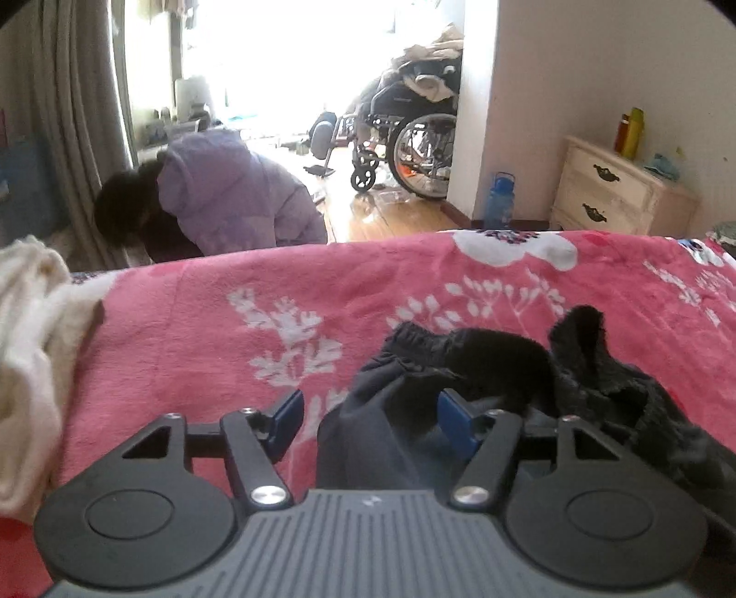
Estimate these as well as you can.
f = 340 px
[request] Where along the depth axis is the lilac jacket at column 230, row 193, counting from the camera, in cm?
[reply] The lilac jacket at column 230, row 193 sits about 66.6 cm away.
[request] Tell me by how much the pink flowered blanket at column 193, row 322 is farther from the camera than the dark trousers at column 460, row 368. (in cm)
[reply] 7.2 cm farther.
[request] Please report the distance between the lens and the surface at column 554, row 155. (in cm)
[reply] 126.2 cm or so.
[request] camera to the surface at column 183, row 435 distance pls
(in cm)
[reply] I'd say 7.8 cm.
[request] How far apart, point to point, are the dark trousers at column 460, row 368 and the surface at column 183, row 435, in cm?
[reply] Around 16.8 cm.
